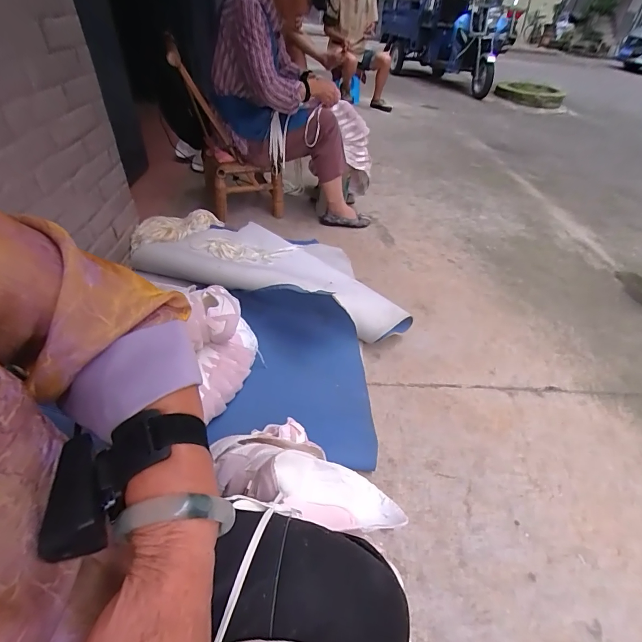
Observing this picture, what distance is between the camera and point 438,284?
4.548 ft

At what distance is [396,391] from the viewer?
100.3 cm

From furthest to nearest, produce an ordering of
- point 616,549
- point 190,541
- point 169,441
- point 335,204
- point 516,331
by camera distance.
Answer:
point 335,204 → point 516,331 → point 616,549 → point 169,441 → point 190,541

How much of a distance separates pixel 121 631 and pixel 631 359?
148.5cm

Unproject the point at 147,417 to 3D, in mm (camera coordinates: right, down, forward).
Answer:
(-110, 62, 232)

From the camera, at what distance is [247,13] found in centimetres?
108.6

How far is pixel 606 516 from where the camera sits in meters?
0.802

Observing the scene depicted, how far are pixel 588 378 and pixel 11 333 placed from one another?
1339mm

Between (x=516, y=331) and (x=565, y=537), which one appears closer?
(x=565, y=537)

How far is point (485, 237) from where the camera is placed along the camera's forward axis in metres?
1.638

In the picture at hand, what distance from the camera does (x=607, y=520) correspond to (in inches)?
31.38

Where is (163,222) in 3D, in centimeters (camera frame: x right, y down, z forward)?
(-57.0, -35.7, 132.2)

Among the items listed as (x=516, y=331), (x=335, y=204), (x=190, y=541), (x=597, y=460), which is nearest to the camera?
(x=190, y=541)

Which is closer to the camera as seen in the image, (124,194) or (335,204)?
(124,194)

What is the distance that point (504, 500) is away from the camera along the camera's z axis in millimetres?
799

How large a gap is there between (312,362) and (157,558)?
82.9 centimetres

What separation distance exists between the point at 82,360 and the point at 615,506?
107.8 cm

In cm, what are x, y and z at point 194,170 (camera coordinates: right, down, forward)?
(-63.0, -75.1, 182.0)

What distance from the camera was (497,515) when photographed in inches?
30.46

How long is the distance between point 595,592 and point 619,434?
17.56 inches

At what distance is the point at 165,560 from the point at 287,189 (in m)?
1.799

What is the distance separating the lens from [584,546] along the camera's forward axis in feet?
2.455

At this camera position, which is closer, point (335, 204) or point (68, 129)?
point (68, 129)
